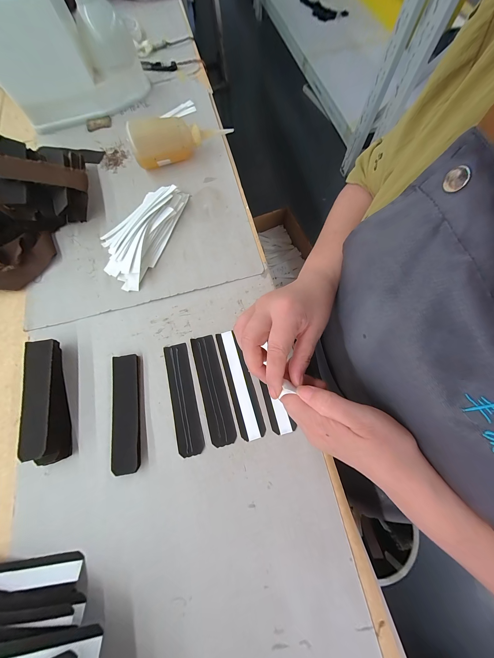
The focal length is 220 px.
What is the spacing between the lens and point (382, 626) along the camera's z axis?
8.45 inches

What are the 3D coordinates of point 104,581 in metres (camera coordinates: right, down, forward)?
(-0.151, 0.269, 0.235)

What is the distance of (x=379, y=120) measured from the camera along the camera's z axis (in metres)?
1.13

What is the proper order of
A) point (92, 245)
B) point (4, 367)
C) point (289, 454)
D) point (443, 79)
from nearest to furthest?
point (443, 79), point (289, 454), point (4, 367), point (92, 245)

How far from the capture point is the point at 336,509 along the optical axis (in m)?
0.25

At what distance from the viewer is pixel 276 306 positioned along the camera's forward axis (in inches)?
8.19

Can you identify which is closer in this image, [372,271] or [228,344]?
[372,271]

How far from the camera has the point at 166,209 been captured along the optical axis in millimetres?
355

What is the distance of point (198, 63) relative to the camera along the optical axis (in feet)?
1.61

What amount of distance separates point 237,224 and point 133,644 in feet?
1.70

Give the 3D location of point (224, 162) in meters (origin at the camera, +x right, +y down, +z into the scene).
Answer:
(-0.041, -0.307, 0.406)

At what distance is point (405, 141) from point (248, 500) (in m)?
0.41

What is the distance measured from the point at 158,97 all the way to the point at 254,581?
2.723 feet

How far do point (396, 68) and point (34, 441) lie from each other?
170.1 cm

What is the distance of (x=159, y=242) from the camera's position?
35.5 centimetres

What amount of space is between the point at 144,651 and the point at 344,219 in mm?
528

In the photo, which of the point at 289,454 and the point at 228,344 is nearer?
the point at 289,454

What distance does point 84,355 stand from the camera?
0.31 metres

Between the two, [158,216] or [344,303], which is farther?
[158,216]

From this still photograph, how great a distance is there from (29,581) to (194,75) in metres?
0.88

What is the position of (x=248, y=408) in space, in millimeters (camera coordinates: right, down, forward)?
(2, 102, 281)

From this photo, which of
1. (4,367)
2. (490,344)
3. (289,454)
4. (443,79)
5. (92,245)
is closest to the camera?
(490,344)

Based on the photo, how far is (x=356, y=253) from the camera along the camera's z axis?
0.699ft
